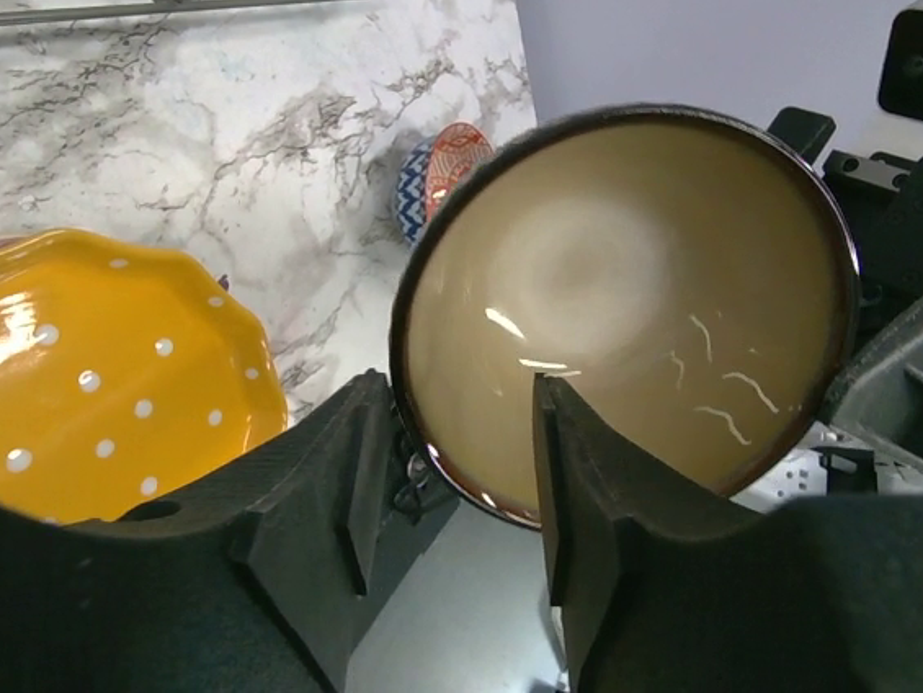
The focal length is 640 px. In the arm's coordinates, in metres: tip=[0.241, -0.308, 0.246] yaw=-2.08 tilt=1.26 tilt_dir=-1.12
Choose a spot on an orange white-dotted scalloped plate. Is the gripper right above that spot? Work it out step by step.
Orange white-dotted scalloped plate: at (118, 378)
Where the gripper would land: (417, 387)
Offset right in the picture ≈ 0.028 m, ignoring height (the point only appears left of the landing spot because of the viewpoint)
Offset up in the picture ≈ -0.007 m
Picture right, in the arm's axes = (cos(yaw), sin(yaw)) = (cos(-2.08), sin(-2.08)) = (-0.487, -0.873)
Picture up, in the arm's axes = (-sin(yaw), cos(yaw)) = (0.873, -0.487)
Move = offset right * picture right + offset up * picture up = 0.028 * (-0.487, -0.873) + (-0.007) * (0.873, -0.487) = (-0.020, -0.021) m
New position = tip + move = (0.241, -0.308) + (-0.020, -0.021) = (0.221, -0.329) m
Distance to move = sqrt((-0.020)^2 + (-0.021)^2) = 0.029 m
Lined up (within 0.02 m)? 0.029 >= 0.02, so no
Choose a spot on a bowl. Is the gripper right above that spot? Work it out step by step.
Bowl: at (652, 255)
Where the gripper would land: (417, 387)
Offset right in the picture ≈ 0.042 m
Offset up in the picture ≈ 0.033 m
Picture right, in the arm's axes = (cos(yaw), sin(yaw)) = (cos(-2.08), sin(-2.08)) = (-0.487, -0.873)
Picture up, in the arm's axes = (-sin(yaw), cos(yaw)) = (0.873, -0.487)
Move = offset right * picture right + offset up * picture up = 0.042 * (-0.487, -0.873) + 0.033 * (0.873, -0.487) = (0.008, -0.053) m
New position = tip + move = (0.241, -0.308) + (0.008, -0.053) = (0.249, -0.361) m
Distance to move = sqrt(0.008^2 + (-0.053)^2) = 0.054 m
Lined up (within 0.02 m)? 0.054 >= 0.02, so no
